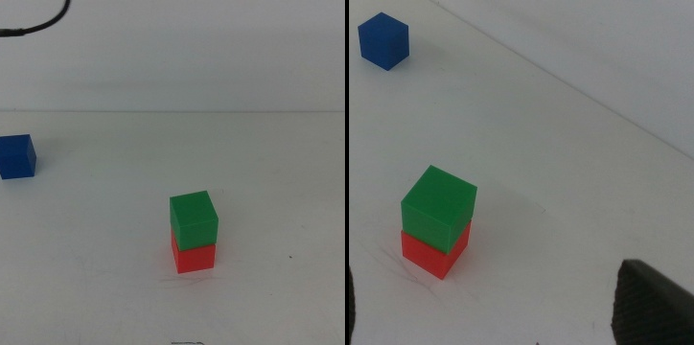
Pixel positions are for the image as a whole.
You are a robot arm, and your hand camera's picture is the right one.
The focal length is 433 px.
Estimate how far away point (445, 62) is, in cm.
64.6
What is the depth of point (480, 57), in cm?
66.3
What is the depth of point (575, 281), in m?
0.46
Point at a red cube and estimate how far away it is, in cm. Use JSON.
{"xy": [433, 253], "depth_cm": 41.2}
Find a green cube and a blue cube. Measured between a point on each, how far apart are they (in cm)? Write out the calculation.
Green cube: pixel (437, 208), depth ≈ 37.8 cm
Blue cube: pixel (385, 41), depth ≈ 59.1 cm
Difference in the image plane ≈ 22.5 cm
Depth difference = 59.1 - 37.8 = 21.3 cm
Distance = √(difference in the image plane² + depth difference²) = √(22.5² + 21.3²) = 31.0 cm
